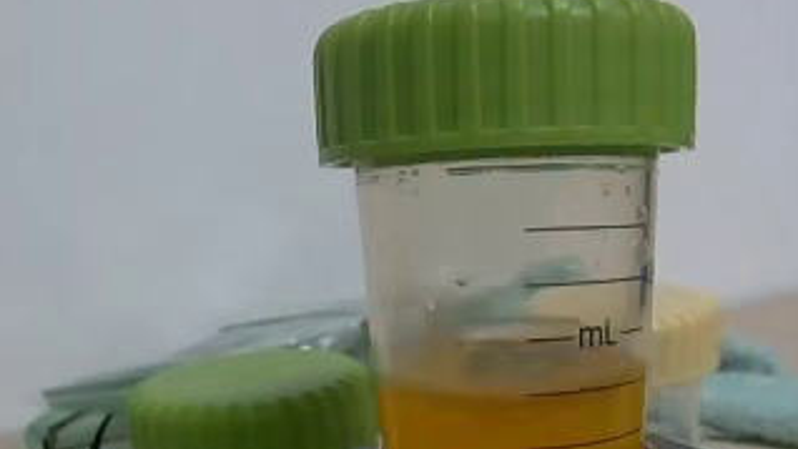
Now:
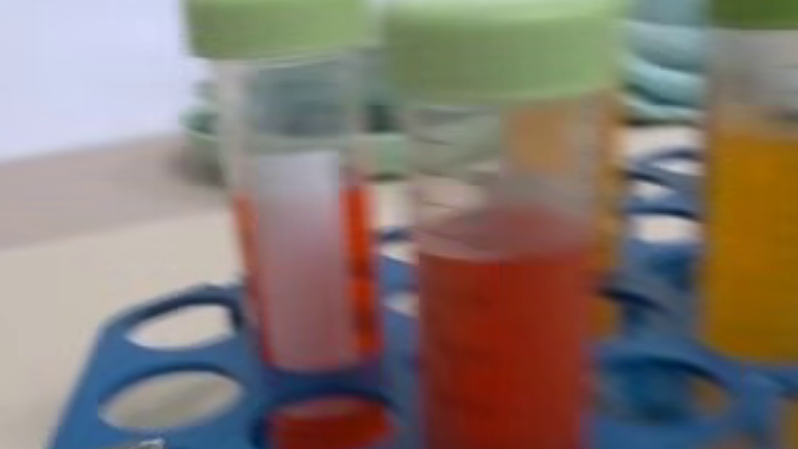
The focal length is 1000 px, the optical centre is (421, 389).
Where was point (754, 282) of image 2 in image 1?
out of view
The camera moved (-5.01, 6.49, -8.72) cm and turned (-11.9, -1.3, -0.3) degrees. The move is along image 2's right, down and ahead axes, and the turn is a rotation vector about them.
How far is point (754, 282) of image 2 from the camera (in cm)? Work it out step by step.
Same point in image 1: out of view, so can't triangulate
Depth by eye ≈ 19.1 cm
